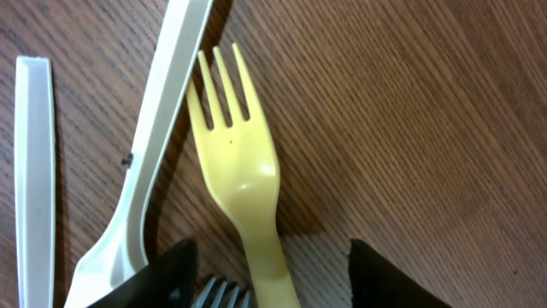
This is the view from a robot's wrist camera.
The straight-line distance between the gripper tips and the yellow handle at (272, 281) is 1.3 centimeters.
